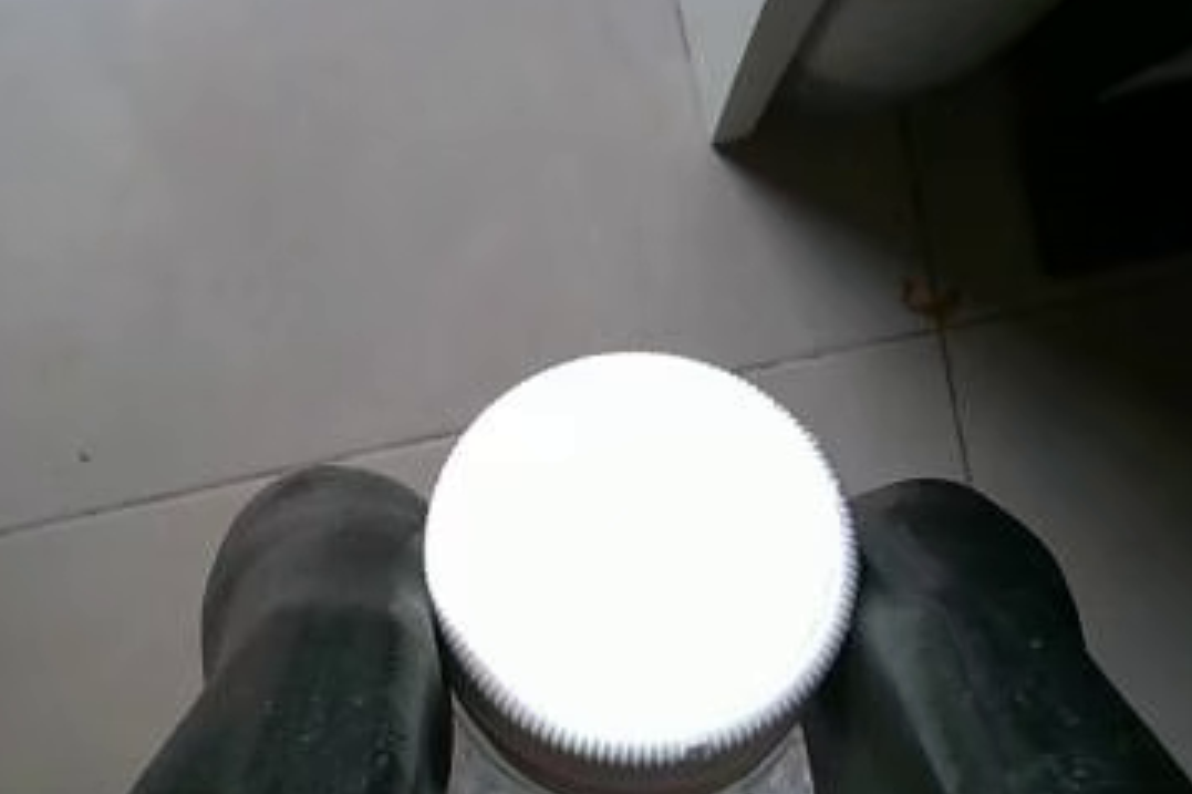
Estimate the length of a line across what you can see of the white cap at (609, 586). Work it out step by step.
Physical size ≈ 2.6 cm
Opposite edges: (444, 632), (847, 521)
Apparent size = √((847 - 444)² + (632 - 521)²) = 418 px
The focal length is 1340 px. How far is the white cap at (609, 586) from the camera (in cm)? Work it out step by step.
Depth = focal length × physical size / apparent size = 1340 × 2.6 / 418 = 8.3 cm
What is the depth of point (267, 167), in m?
0.640
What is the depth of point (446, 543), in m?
0.086
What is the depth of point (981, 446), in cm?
62.1
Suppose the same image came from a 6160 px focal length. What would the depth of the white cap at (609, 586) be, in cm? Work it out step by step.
Depth = focal length × physical size / apparent size = 6160 × 2.6 / 418 = 38.3 cm
